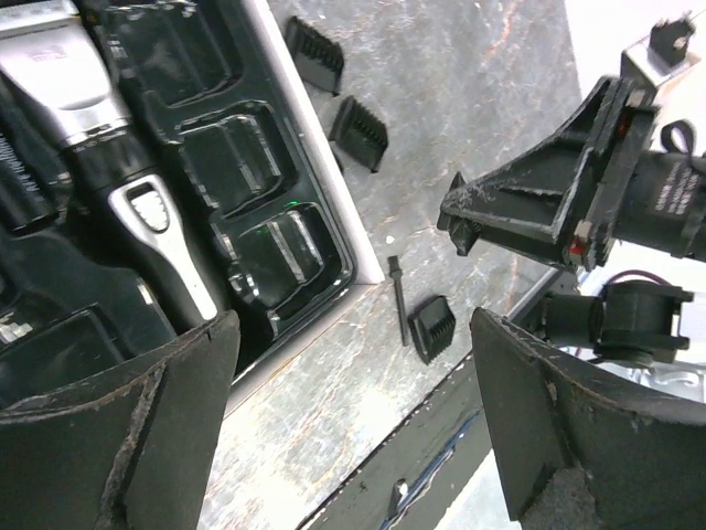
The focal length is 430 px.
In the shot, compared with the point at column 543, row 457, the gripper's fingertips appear higher.
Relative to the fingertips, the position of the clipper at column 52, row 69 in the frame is higher.
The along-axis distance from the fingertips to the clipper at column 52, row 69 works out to 96 mm.
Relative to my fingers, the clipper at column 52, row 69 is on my left.
